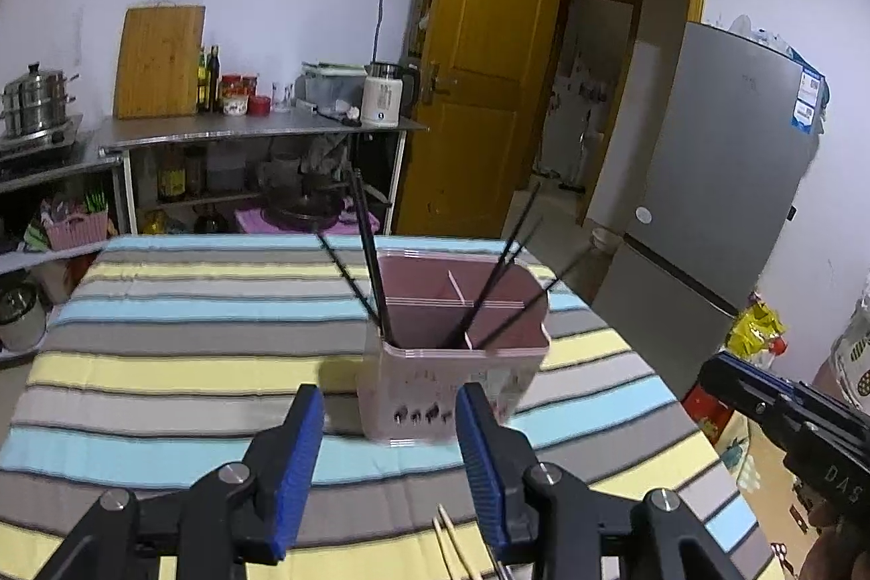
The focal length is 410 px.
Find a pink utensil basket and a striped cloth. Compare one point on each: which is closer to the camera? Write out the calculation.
Pink utensil basket: at (406, 388), depth ≈ 31.6 cm
Striped cloth: at (183, 346), depth ≈ 39.7 cm
Compare the depths: 31.6 < 39.7
Closer: pink utensil basket
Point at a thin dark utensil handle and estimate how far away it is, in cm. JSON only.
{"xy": [480, 349], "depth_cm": 30.7}
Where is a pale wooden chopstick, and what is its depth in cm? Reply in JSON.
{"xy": [477, 578], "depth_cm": 24.7}
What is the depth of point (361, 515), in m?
0.285
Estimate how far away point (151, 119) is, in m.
1.220
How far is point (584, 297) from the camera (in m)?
2.089
